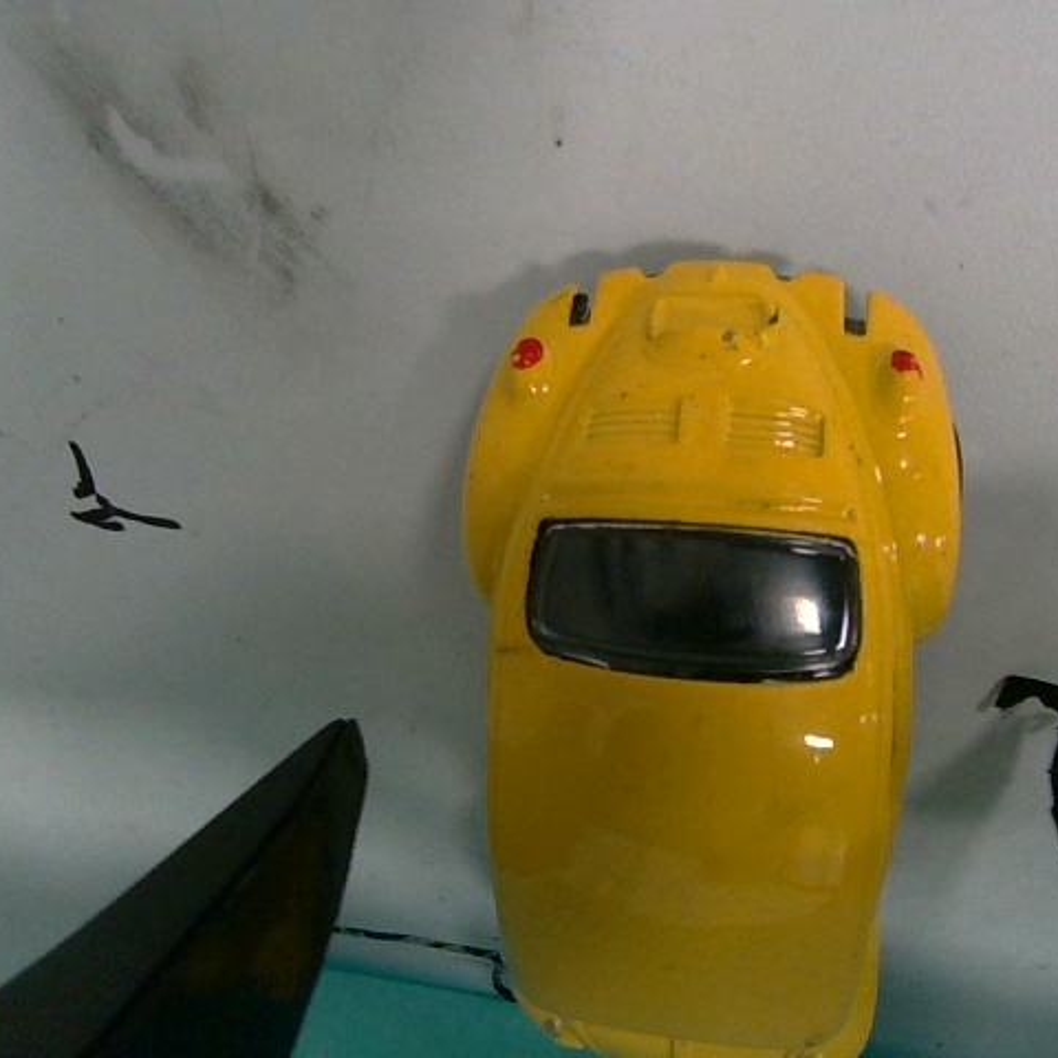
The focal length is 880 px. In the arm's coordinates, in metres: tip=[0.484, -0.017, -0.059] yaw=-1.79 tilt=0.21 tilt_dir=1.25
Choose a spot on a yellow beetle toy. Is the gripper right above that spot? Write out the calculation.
Yellow beetle toy: pixel (704, 598)
Where the gripper would land: (686, 726)
Offset right in the picture ≈ 0.002 m
Offset up in the picture ≈ 0.030 m
Picture right, in the arm's axes = (cos(yaw), sin(yaw)) = (cos(-1.79), sin(-1.79)) = (-0.217, -0.976)
Picture up, in the arm's axes = (-sin(yaw), cos(yaw)) = (0.976, -0.217)
Move = offset right × picture right + offset up × picture up = 0.002 × (-0.217, -0.976) + 0.030 × (0.976, -0.217) = (0.029, -0.008) m
Goal = tip + move = (0.484, -0.017) + (0.029, -0.008) = (0.513, -0.025) m
Distance to move = √(0.029² + (-0.008)²) = 0.030 m
Lined up (within 0.02 m)? 0.030 ≥ 0.02, so no
